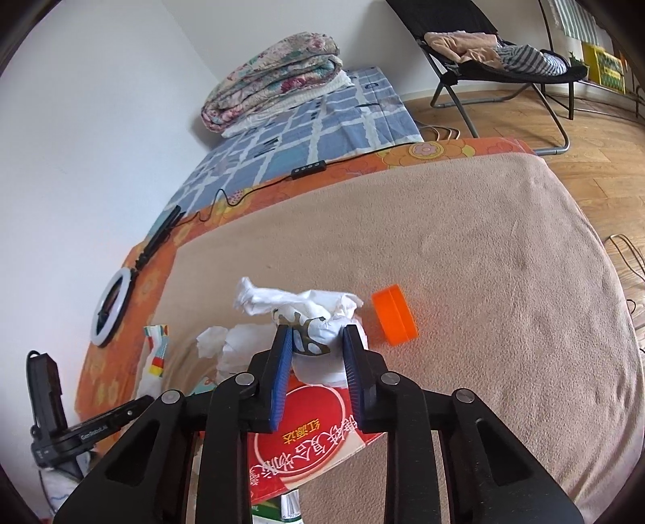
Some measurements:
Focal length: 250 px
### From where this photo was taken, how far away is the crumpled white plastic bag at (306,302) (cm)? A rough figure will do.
roughly 12 centimeters

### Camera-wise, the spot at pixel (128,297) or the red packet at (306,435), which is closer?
the red packet at (306,435)

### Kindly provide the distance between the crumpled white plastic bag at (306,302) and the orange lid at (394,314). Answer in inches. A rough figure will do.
roughly 3 inches

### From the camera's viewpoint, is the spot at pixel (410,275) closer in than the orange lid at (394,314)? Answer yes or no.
no

